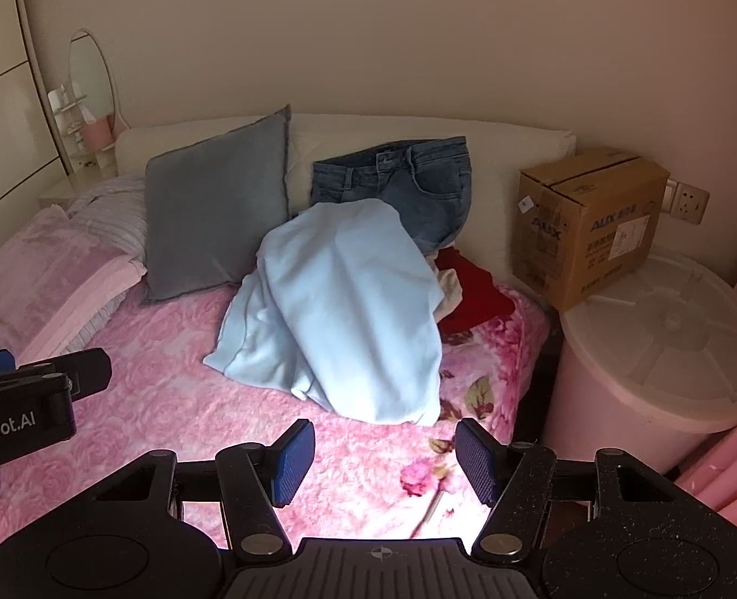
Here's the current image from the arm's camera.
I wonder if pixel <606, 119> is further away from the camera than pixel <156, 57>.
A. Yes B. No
B.
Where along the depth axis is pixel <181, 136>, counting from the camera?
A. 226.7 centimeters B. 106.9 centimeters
B.
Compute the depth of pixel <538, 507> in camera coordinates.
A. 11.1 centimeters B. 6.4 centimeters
B.
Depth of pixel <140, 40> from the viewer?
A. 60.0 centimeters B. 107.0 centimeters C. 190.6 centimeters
B.
